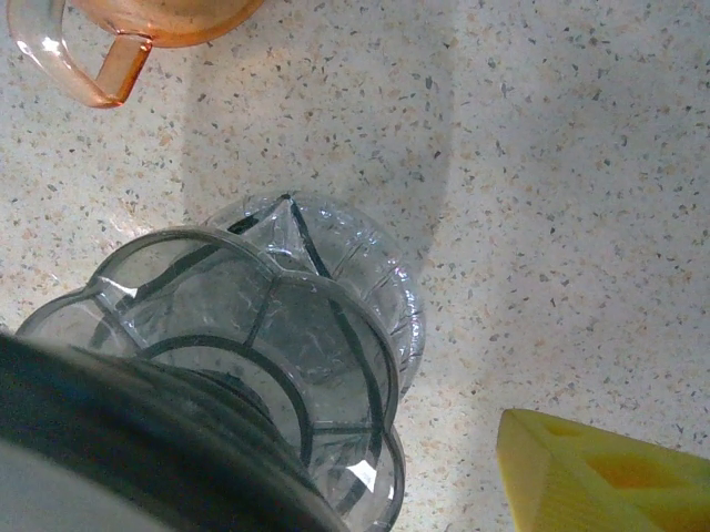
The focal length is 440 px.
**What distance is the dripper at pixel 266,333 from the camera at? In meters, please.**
0.096

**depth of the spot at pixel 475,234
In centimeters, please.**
18.9

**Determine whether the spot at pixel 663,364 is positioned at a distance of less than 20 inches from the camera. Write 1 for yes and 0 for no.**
1

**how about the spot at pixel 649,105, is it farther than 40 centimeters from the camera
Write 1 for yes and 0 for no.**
0

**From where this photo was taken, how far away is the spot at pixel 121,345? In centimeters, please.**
9.8

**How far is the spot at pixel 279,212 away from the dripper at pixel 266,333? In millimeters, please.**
29

